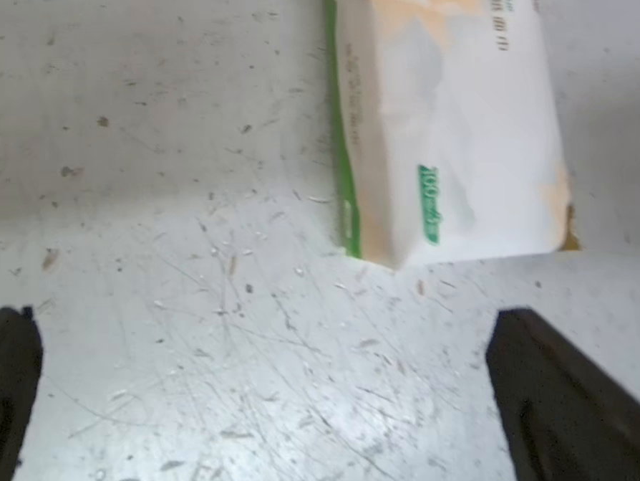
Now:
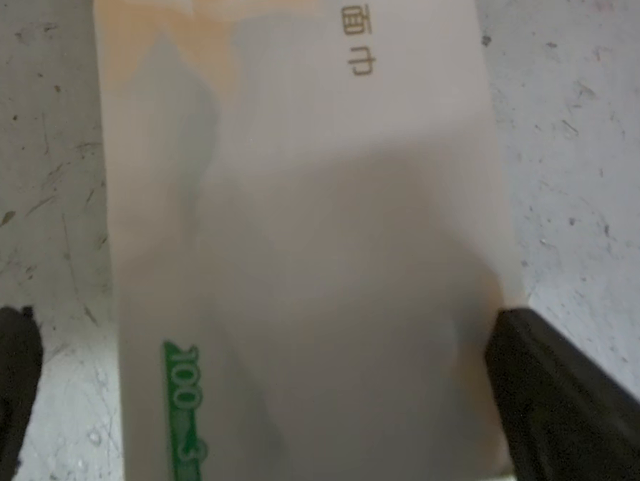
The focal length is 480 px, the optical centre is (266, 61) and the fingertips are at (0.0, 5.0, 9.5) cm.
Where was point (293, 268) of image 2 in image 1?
[473, 136]
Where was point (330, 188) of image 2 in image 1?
[489, 100]
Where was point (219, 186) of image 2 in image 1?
[444, 93]
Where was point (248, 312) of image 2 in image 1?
[454, 155]
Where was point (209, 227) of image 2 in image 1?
[440, 111]
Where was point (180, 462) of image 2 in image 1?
[428, 223]
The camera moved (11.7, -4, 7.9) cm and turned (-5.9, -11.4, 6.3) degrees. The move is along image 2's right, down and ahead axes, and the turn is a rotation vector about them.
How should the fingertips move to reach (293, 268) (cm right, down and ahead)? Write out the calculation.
Match in image 1: (473, 136)
Lens distortion: small
With the camera's turn undone = (473, 136) rotated by (5.9, 11.4, -6.3) degrees = (601, 61)
Disparity in x = 601 - 293 = 308 px
Pixels from centre = 601 - 266 = 335 px
Depth = (focal length · move right - pixels from centre · move ahead) / disparity = (480 · 11.7 - 335 · 7.9) / 308 = (5616 - 2646.5) / 308 = 2969.5 / 308 = 9.6 cm
Right of the camera ≈ 0.5 cm
Down from the camera ≈ 3.9 cm
Offset = (right, down, depth) - fingertips = (0.5, 3.9, 9.6) - (0.0, 5.0, 9.5) = (0.5, -1.1, 0.1) cm
If I closed now, would that point be between the fingertips? maybe
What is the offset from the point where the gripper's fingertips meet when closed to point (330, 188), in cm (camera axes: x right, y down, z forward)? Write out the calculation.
Match in image 1: (489, 100)
Lens distortion: small
With the camera's turn undone = (489, 100) rotated by (5.9, 11.4, -6.3) degrees = (619, 19)
Disparity in x = 619 - 330 = 289 px
Pixels from centre = 619 - 266 = 353 px
Depth = (focal length · move right - pixels from centre · move ahead) / disparity = (480 · 11.7 - 353 · 7.9) / 289 = (5616 - 2788.7) / 289 = 2827.3 / 289 = 9.8 cm
Right of the camera ≈ 1.3 cm
Down from the camera ≈ 2.4 cm
Offset = (right, down, depth) - fingertips = (1.3, 2.4, 9.8) - (0.0, 5.0, 9.5) = (1.3, -2.6, 0.3) cm
If I closed now, would that point be between the fingertips? no
